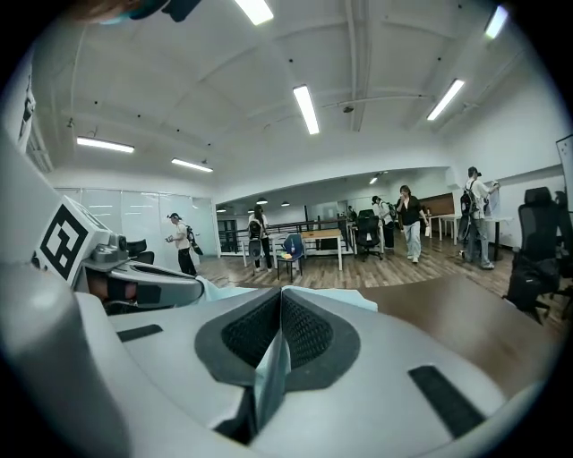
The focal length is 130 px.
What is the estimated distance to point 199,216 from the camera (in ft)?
13.793

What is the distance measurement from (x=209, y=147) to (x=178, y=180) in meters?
1.442

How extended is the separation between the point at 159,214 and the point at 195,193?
142.5cm

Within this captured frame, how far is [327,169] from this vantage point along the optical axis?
3.415 m

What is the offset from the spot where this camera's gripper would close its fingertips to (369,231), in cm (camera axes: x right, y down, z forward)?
(180.4, 8.6, 248.5)

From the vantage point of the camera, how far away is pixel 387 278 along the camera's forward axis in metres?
1.745

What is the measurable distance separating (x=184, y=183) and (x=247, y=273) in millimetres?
3543

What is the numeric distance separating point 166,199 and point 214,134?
2316 millimetres

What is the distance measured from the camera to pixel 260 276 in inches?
103.17

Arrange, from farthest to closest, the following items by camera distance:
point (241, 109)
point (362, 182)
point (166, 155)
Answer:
point (362, 182) → point (166, 155) → point (241, 109)

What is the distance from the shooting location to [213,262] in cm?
404.6

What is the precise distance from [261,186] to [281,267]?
8.363 ft

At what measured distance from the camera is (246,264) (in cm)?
352.5

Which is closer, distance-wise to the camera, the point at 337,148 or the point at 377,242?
the point at 377,242

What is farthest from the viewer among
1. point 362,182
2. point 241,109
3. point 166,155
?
point 362,182

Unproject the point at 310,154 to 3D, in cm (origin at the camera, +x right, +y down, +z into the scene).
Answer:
(72.1, -198.4, 351.7)

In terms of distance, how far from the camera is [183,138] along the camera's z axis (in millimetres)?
2637

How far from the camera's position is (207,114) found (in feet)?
7.146

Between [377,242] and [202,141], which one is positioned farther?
[202,141]

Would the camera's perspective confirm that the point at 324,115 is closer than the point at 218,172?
Yes

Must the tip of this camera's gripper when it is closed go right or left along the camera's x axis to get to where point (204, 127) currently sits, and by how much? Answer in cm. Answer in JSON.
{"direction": "left", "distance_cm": 193.5}

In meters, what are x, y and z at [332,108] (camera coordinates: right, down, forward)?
(1.057, -2.559, 2.338)

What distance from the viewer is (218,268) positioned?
338.1 centimetres

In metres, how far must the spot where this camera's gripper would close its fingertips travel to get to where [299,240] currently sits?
2.458

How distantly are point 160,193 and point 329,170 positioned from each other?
4.780 meters

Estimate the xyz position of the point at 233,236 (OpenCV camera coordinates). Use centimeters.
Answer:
(-207.0, 48.1, 523.9)

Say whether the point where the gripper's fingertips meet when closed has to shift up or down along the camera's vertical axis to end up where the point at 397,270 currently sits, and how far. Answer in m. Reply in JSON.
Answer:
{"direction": "down", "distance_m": 0.748}
